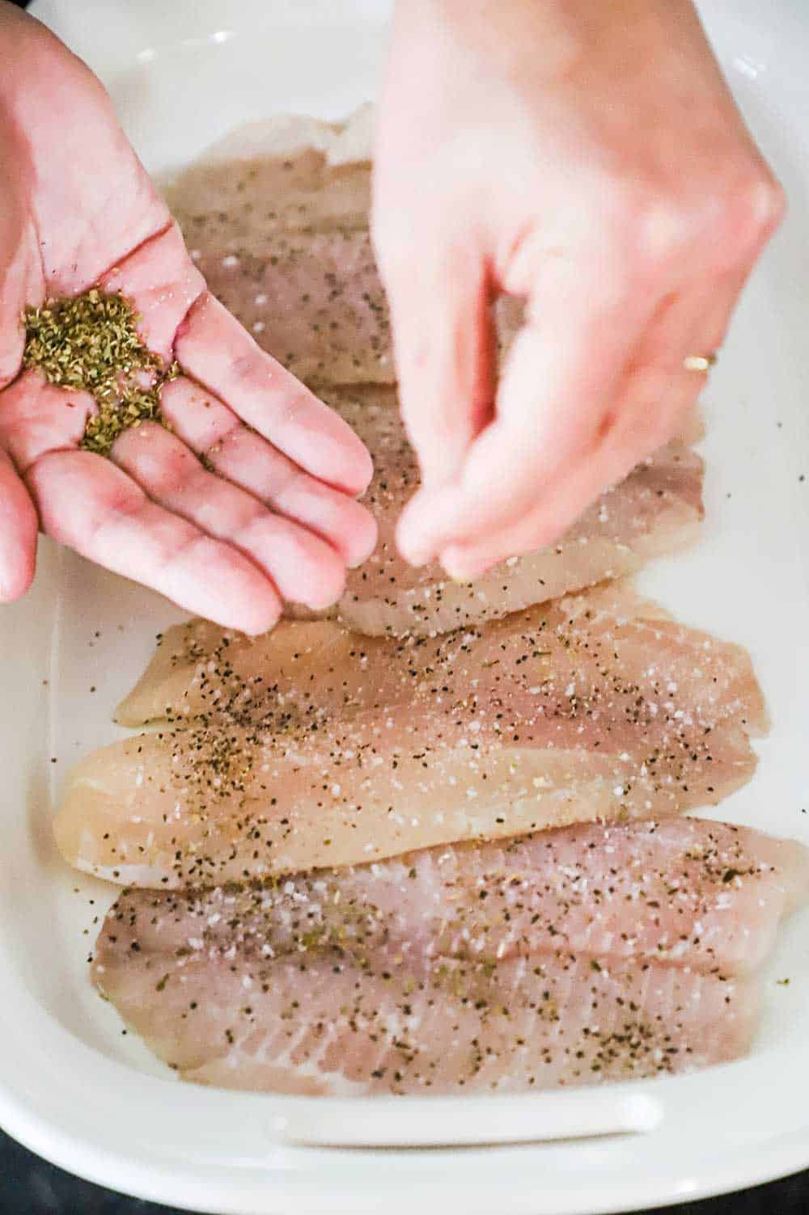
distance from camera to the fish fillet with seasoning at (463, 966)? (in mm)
375 millimetres
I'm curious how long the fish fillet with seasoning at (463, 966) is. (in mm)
175 millimetres
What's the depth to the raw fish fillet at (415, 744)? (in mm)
397 millimetres
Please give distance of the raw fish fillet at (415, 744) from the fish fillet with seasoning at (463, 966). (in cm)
5.9 centimetres
